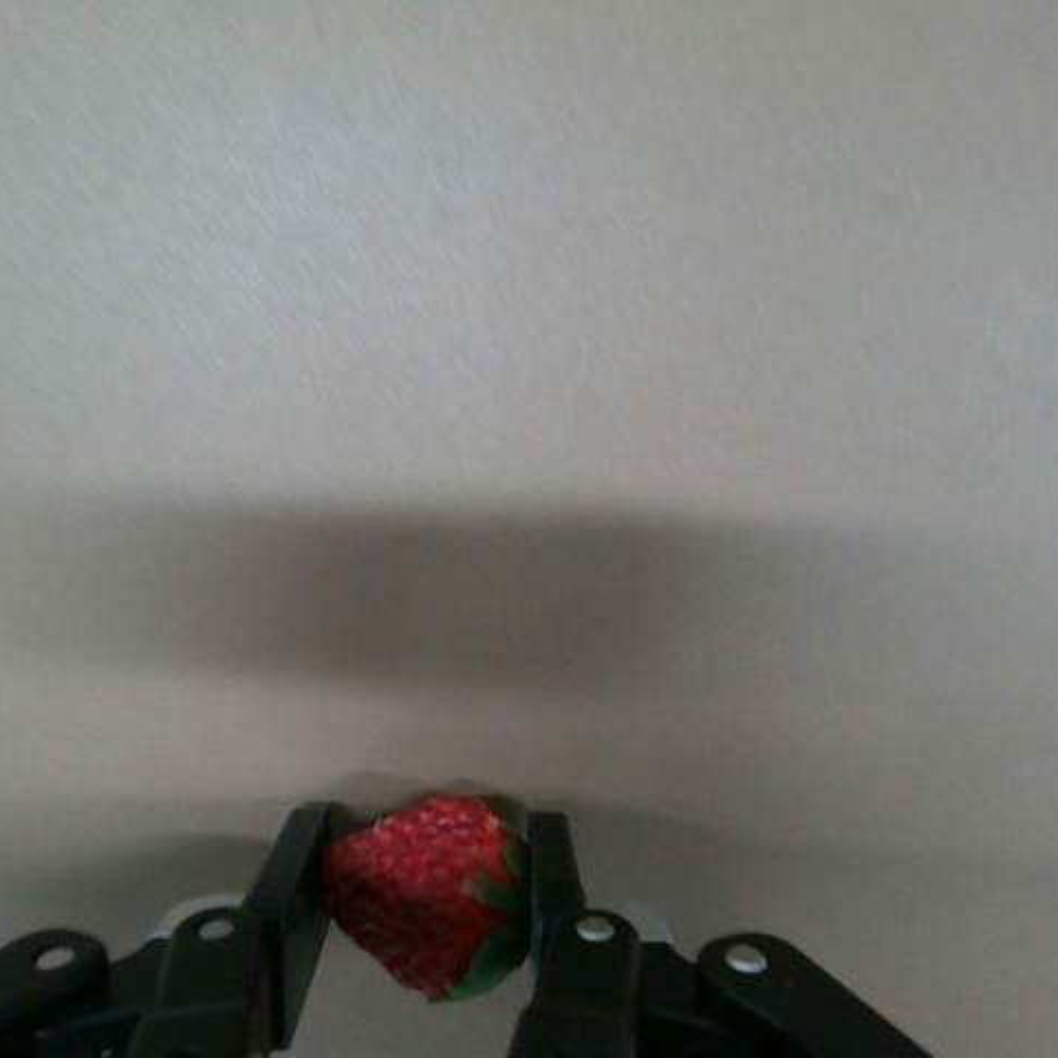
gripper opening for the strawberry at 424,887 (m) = 0.031
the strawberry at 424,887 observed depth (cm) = 13.7
